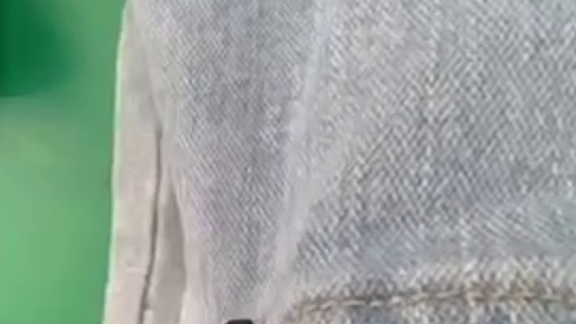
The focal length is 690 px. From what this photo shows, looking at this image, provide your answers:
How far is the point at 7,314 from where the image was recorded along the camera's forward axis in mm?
249

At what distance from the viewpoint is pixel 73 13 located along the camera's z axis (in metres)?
0.244

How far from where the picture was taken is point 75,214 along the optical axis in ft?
0.791

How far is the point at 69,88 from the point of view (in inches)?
9.58
